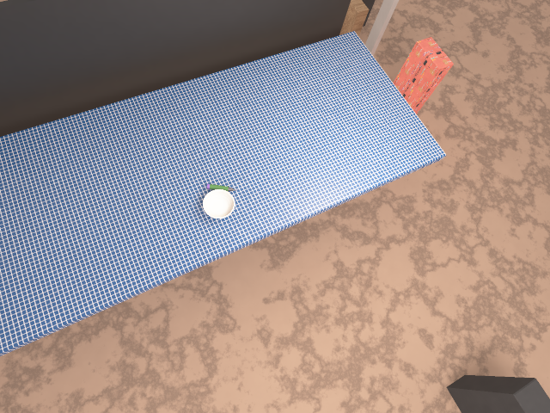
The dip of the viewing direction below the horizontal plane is 66°.
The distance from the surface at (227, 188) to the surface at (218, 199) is 0.040 metres.
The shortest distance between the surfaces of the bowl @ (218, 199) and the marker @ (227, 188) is 0.010 metres.
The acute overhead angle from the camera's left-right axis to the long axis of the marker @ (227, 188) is 6°.
